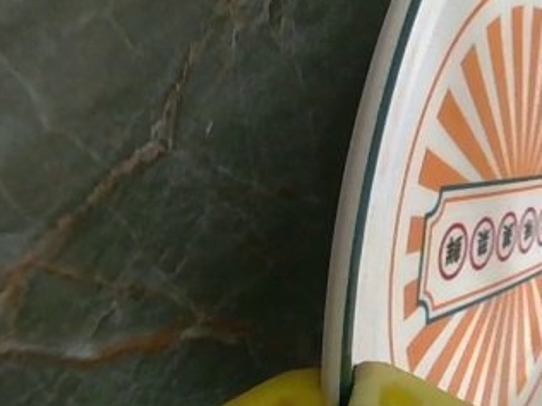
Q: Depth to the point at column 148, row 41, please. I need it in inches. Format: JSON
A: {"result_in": 3.7}
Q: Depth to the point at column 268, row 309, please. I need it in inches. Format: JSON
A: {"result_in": 4.5}
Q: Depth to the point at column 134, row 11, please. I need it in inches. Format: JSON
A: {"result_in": 3.6}
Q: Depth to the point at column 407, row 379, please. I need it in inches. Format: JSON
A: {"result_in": 3.4}
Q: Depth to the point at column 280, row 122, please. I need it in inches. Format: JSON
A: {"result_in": 4.4}
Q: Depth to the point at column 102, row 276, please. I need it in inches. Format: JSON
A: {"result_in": 3.6}
